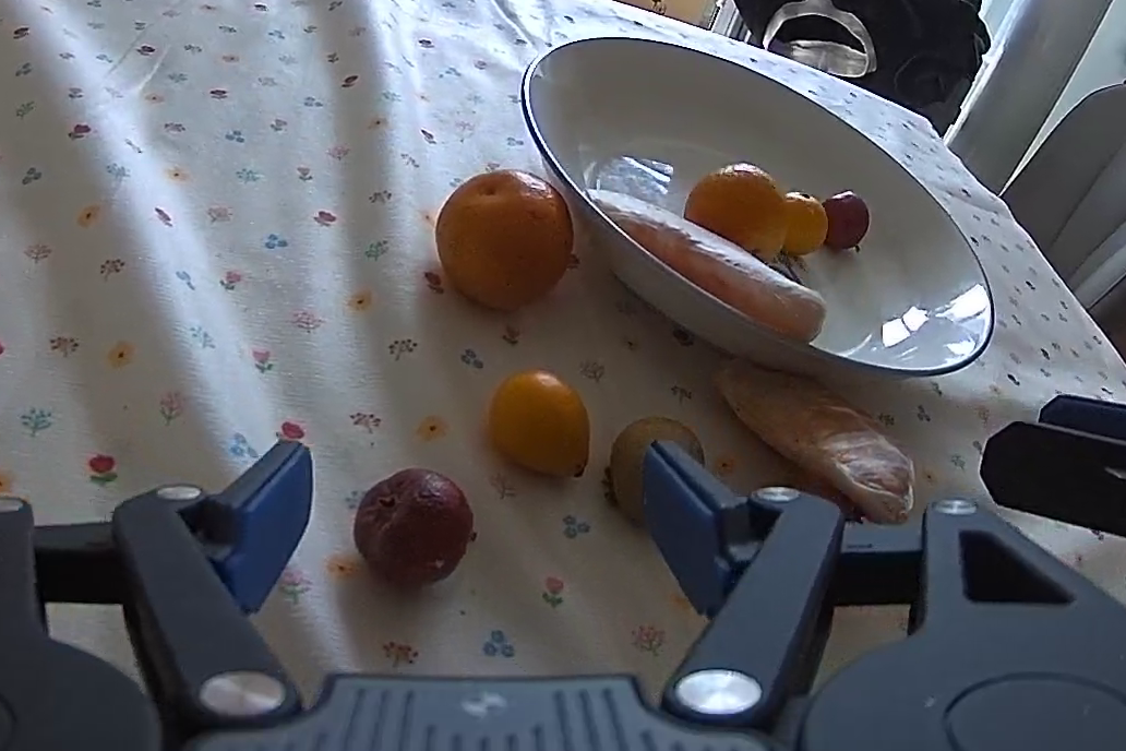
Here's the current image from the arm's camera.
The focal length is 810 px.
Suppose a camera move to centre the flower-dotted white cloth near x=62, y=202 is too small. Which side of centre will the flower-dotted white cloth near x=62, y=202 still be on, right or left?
Left

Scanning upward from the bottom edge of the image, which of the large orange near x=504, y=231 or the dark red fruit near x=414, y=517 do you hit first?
The dark red fruit

